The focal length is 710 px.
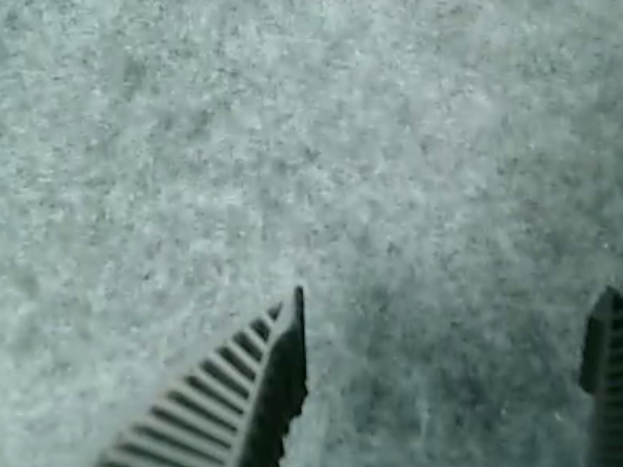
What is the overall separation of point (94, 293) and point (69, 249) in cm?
1.2

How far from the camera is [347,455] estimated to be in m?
0.149

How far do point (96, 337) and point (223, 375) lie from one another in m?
0.065

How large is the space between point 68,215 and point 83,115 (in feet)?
0.081

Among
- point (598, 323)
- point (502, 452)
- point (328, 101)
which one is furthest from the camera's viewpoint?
point (328, 101)

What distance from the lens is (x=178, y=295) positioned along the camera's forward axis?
0.528 ft

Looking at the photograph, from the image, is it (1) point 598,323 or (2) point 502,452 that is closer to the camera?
(1) point 598,323

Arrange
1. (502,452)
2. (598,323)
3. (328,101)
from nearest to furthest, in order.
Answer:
1. (598,323)
2. (502,452)
3. (328,101)

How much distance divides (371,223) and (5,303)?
83 millimetres

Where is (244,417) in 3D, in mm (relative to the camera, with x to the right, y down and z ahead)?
(-9, 24, 97)

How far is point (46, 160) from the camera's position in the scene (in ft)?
0.566

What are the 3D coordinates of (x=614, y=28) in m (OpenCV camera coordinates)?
(0.074, -0.050, 0.164)

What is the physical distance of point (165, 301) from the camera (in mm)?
161

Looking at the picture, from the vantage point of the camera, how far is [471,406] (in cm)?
14.8

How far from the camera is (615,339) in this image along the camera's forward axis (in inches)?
4.21

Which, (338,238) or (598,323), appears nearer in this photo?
(598,323)

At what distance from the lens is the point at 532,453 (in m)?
0.144

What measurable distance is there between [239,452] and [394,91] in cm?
10.1

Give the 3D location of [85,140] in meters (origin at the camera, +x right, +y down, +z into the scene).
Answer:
(-0.053, -0.022, 0.172)

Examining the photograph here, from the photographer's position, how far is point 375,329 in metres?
0.154

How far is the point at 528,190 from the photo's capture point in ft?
0.518

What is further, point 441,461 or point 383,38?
point 383,38
